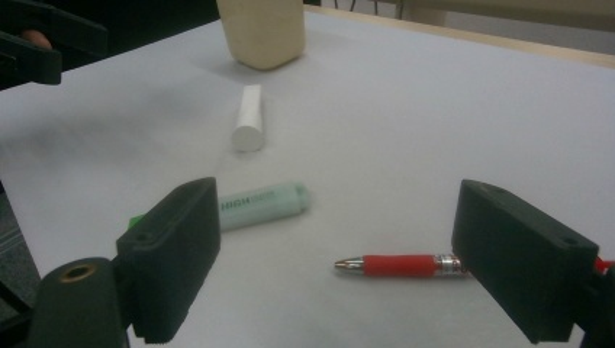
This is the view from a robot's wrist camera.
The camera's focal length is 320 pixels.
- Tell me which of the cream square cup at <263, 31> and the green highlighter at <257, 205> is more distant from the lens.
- the cream square cup
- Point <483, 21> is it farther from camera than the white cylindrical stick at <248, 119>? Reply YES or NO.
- YES
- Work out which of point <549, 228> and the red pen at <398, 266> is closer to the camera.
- point <549, 228>
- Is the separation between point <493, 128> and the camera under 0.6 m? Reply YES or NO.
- YES
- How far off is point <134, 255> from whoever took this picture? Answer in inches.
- 2.4 in
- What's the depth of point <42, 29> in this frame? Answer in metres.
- 0.253 m
